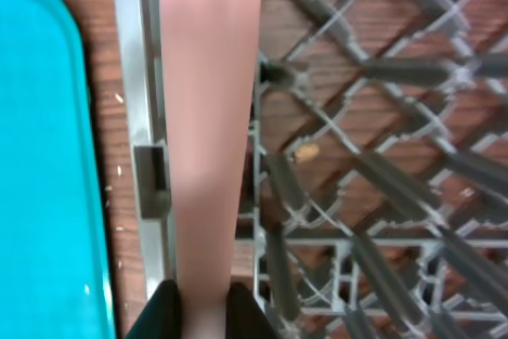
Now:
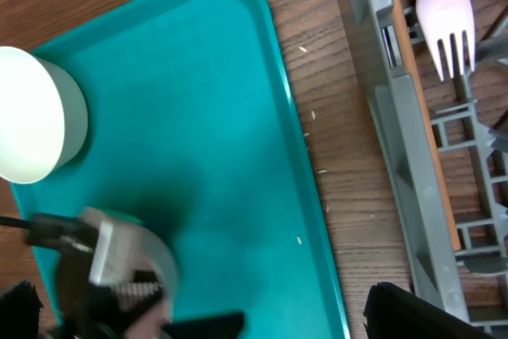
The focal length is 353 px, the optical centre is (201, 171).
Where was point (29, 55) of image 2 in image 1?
out of view
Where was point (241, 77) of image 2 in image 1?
[45, 107]
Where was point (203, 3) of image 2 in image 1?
[9, 3]
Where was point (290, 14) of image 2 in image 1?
[111, 54]
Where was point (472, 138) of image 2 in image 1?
[252, 236]
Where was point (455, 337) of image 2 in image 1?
on the gripper
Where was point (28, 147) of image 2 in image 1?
out of view
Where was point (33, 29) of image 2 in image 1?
out of view
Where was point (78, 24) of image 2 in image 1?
out of view
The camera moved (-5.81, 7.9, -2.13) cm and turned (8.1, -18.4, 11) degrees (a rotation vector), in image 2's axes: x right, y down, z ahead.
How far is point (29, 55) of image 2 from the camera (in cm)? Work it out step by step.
Match in image 1: out of view, so can't triangulate
Depth by eye: about 28.5 cm
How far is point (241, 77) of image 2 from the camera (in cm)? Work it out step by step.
Match in image 1: (45, 107)
Lens distortion: small
With the camera's turn undone = (45, 107) rotated by (-8.1, 18.4, -11) degrees = (164, 179)
Shift in y = 179 - 77 = 102 px
Pixels from centre = 179 - 171 = 8 px
Depth = (focal length * move down - pixels from centre * move ahead) / shift = (353 * 7.9 - 8 * (-2.13)) / 102 = (2788.7 - (-17.04)) / 102 = 2805.74 / 102 = 27.5 cm
